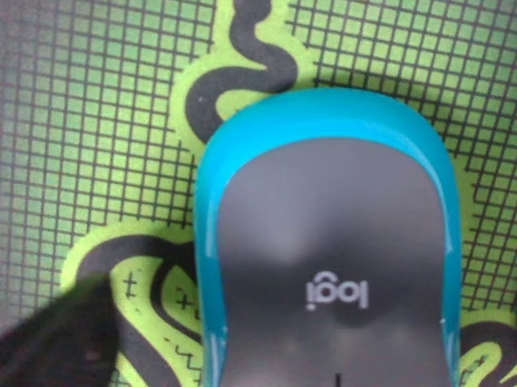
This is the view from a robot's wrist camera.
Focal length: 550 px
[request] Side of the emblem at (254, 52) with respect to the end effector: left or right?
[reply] Left
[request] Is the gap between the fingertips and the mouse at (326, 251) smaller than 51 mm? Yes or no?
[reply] Yes
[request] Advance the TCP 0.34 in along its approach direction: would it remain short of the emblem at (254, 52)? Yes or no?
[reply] Yes
